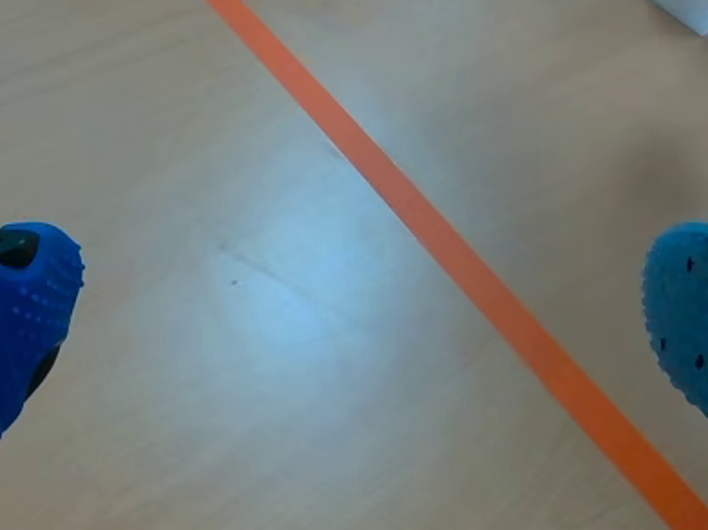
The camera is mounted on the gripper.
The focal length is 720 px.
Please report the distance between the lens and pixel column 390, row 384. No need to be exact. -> approximately 13in
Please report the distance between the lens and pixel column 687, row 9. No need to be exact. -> approximately 19in
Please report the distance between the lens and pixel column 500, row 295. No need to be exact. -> approximately 14in
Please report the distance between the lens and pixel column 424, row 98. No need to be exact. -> approximately 16in
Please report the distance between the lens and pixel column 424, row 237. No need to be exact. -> approximately 14in
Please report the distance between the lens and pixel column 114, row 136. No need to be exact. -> approximately 15in
